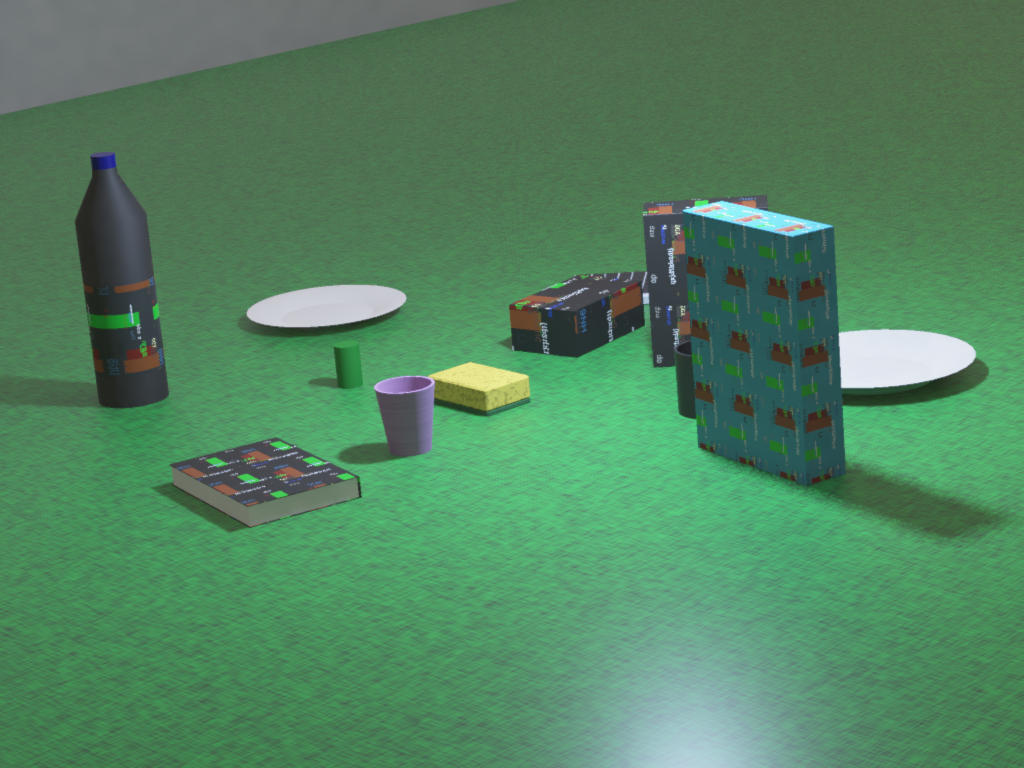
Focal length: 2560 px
1. How far does the box at (765, 340) sit from the plate at (326, 307)? (Unit: meters)
1.02
2. State how much farther from the camera the plate at (326, 307) is than the book at (265, 482). (Unit: meters)
0.80
3. Which is closest to the camera between the spot at (338, 143) and the spot at (251, 461)?
spot at (251, 461)
4. Order the sponge at (480, 389) and the spot at (530, 136) by distance to the camera: which is closest?
sponge at (480, 389)
5. Please estimate how far the book at (265, 482) lies from the sponge at (480, 389). (Unit: meters)
0.35
6. Depth reading at the box at (765, 340)? (Unit: meters)
2.67
7. Please compute the straight-line distance between the spot at (32, 85) and the spot at (251, 461). (Unit: meters)
2.79
8. What distance is there between the spot at (757, 344) and the spot at (434, 430)? (Unit: meters)
0.46
